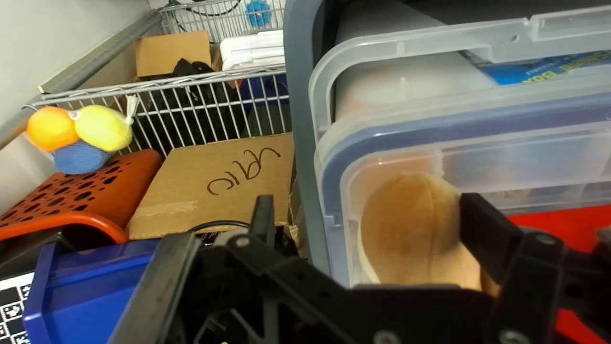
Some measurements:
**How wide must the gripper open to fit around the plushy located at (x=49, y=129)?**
Approx. 7.5 cm.

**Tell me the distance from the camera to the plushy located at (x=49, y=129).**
Approx. 53.4 cm.

